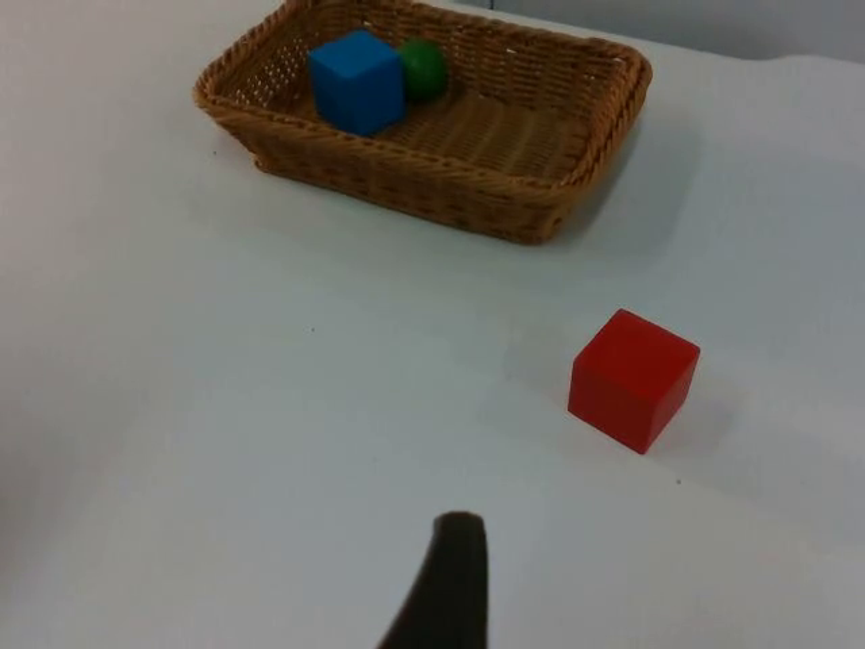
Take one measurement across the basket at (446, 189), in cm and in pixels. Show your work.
Real size ≈ 29.8 cm
Edge pixels: (217, 58), (615, 154)
Apparent size = √((615 − 217)² + (154 − 58)²) = 409 px
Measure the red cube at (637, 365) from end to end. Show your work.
Real size ≈ 6.6 cm
Edge pixels: (600, 429), (660, 327)
Apparent size = √((660 − 600)² + (429 − 327)²) = 118 px
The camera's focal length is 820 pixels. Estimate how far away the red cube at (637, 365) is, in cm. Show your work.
Depth = focal length × real size ÷ apparent size = 820 × 6.6 ÷ 118 = 45.9 cm
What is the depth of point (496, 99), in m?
0.659
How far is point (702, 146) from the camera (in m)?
0.627
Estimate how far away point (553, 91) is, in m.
0.636
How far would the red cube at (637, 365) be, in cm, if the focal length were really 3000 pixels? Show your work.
Depth = focal length × real size ÷ apparent size = 3000 × 6.6 ÷ 118 = 167.8 cm
